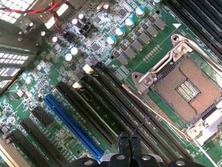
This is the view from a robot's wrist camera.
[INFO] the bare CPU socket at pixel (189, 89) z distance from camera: 20 centimeters
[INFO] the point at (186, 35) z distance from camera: 20 centimeters
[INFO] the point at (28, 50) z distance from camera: 21 centimeters
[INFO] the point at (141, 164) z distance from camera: 10 centimeters
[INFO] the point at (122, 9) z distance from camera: 21 centimeters
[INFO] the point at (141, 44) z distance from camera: 20 centimeters
